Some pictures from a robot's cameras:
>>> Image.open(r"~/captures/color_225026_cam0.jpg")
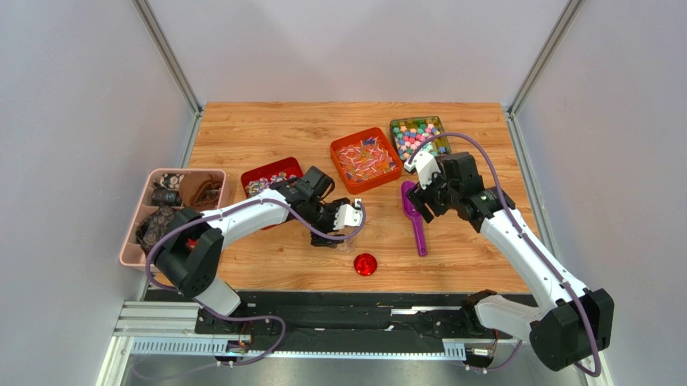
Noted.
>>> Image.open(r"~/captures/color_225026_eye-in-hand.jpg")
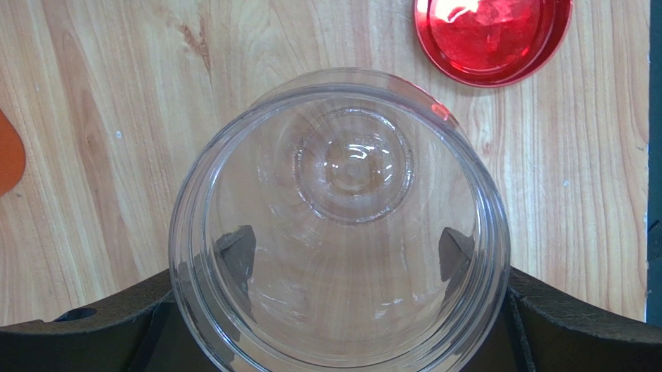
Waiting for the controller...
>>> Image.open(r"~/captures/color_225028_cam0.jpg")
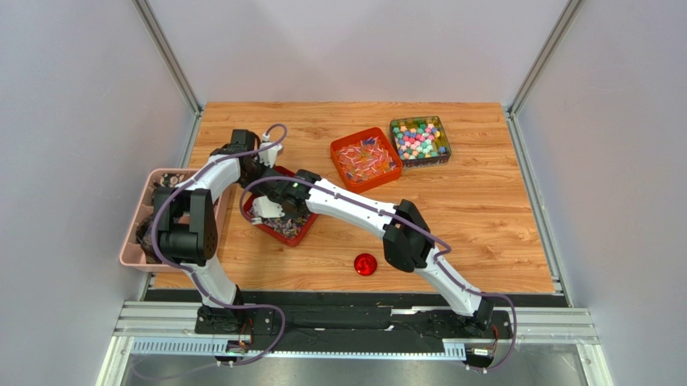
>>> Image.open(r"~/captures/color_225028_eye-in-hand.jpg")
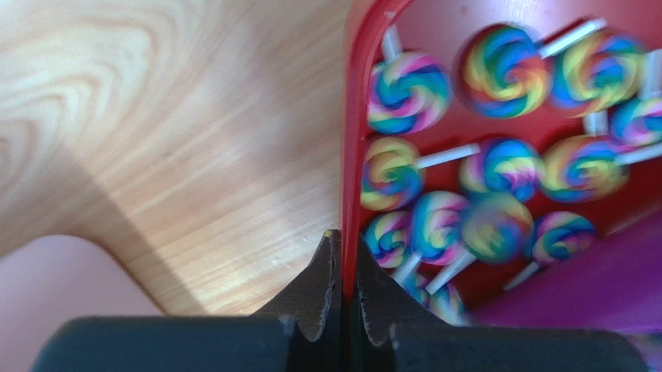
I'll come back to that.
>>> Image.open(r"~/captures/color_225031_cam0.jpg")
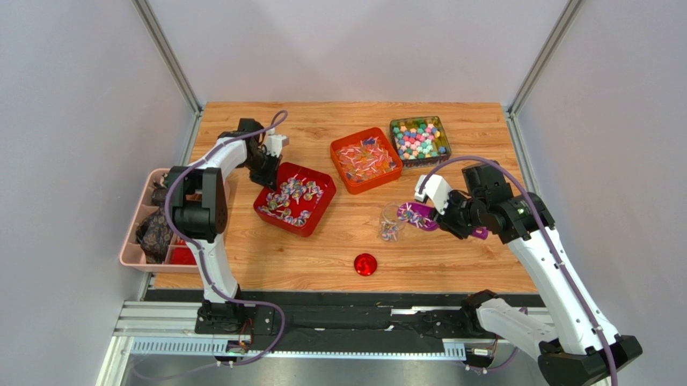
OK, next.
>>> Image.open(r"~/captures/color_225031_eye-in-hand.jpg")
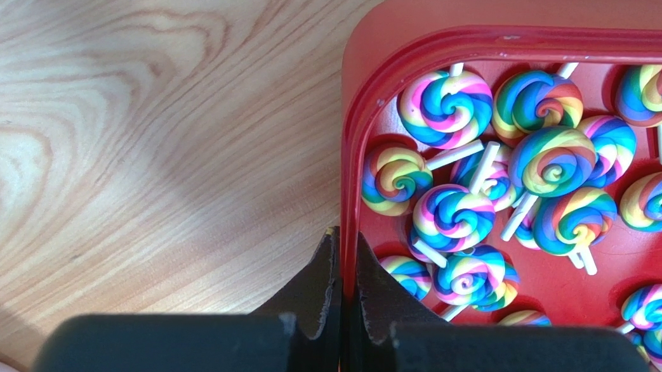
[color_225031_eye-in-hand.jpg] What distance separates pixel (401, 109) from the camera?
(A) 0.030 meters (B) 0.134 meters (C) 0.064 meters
B

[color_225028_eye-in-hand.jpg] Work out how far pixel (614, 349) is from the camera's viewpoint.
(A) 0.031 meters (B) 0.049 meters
A

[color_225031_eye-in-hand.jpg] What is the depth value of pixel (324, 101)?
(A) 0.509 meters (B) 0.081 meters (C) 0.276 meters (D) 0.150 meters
D

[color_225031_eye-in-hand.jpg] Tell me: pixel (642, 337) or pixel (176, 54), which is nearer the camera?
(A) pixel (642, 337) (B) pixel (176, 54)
B

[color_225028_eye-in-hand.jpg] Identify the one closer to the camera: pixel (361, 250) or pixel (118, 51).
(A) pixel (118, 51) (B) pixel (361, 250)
B

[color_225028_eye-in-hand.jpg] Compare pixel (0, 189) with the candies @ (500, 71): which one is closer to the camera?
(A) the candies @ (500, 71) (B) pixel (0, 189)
A

